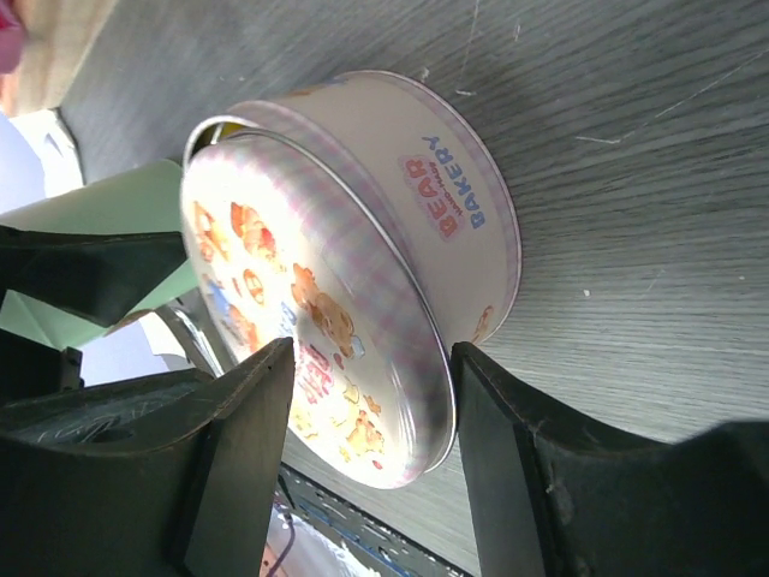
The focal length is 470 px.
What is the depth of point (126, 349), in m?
0.872
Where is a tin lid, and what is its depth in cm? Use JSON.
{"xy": [294, 261], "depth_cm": 13.6}
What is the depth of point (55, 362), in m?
0.243
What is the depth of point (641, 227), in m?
0.141
